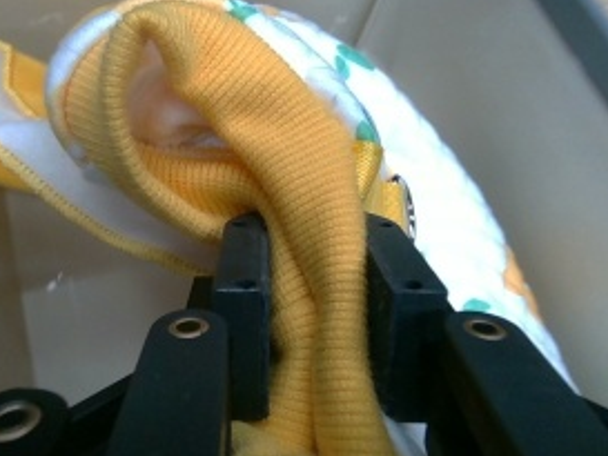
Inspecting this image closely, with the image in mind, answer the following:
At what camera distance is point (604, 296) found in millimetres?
162

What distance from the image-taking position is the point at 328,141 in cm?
9.1

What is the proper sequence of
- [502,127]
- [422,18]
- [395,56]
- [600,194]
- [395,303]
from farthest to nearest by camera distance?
1. [395,56]
2. [422,18]
3. [502,127]
4. [600,194]
5. [395,303]

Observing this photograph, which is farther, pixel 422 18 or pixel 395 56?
pixel 395 56

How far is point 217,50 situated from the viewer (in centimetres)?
8.5

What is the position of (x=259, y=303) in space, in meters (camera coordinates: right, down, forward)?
(-0.007, 0.012, 0.075)

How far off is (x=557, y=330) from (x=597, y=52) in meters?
0.094

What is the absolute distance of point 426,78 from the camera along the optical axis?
0.213 m

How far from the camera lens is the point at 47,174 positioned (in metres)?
0.101

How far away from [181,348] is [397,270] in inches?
1.45

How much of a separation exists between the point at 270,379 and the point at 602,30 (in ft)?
0.443

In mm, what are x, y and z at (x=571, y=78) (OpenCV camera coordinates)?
(81, -46, 154)

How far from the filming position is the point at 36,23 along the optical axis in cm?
15.9

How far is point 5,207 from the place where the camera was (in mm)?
161

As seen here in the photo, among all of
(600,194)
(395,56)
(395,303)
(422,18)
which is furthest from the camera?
(395,56)

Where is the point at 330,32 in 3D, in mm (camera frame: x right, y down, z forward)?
(12, -89, 221)

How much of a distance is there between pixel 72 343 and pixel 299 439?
10.7 centimetres

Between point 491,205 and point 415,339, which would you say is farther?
point 491,205

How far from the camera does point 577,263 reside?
0.168m

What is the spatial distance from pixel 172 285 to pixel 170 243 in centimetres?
6.5

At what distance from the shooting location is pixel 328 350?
83mm

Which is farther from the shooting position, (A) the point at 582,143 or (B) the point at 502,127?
(B) the point at 502,127
